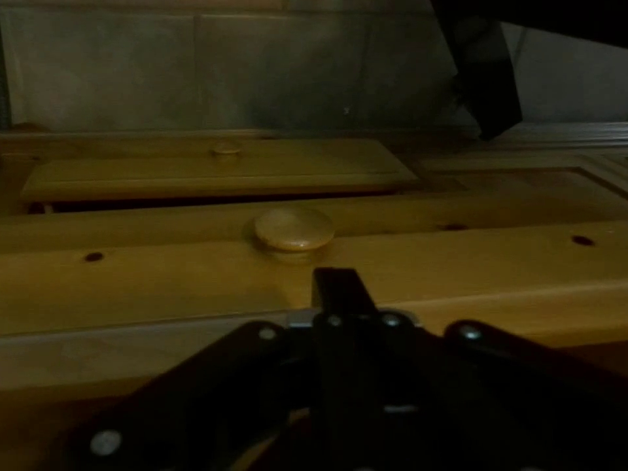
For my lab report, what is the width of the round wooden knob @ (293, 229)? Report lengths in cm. ~4.3 cm
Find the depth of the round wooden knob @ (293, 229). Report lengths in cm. ~26.1 cm
